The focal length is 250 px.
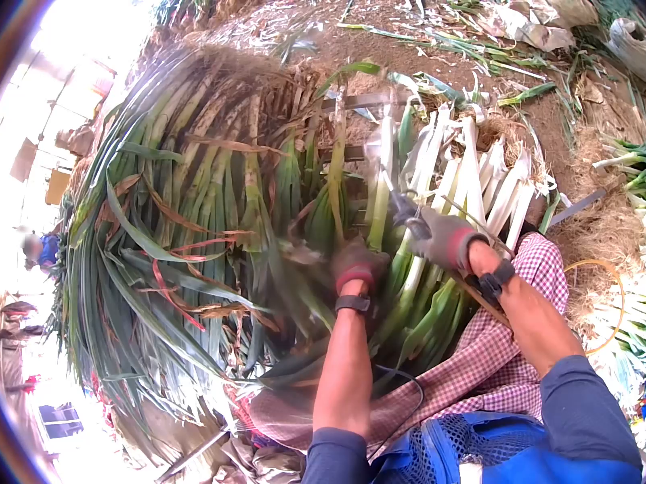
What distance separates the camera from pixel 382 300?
0.45 meters

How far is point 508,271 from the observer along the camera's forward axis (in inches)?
10.34

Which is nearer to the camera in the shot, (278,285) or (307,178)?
(278,285)

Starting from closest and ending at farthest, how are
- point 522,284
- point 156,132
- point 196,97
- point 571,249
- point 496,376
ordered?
point 522,284
point 496,376
point 156,132
point 196,97
point 571,249

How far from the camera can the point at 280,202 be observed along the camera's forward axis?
0.56 m

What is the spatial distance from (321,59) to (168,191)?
1.12 m

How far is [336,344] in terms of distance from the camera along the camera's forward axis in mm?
343

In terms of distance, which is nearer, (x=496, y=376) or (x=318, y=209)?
(x=496, y=376)

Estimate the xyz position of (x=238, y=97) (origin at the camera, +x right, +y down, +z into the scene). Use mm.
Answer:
(-209, -337, 486)

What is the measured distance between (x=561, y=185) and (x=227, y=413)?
1346mm

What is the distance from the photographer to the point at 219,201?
0.45 metres

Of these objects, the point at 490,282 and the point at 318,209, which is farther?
the point at 318,209

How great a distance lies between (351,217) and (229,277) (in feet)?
1.00

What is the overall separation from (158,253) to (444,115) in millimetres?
673

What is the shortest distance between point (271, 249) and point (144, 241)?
0.25 meters

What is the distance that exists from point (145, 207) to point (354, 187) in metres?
0.69

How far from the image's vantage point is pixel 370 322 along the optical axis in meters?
0.42

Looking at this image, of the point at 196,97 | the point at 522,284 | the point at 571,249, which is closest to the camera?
the point at 522,284

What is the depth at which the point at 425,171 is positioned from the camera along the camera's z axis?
1.610ft

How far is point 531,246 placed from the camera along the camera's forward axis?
302mm

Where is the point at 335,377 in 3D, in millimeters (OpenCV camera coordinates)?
(12, 182, 298)

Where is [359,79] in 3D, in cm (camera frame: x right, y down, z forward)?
(14.5, -73.3, 93.2)

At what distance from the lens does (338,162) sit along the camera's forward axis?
0.57 m
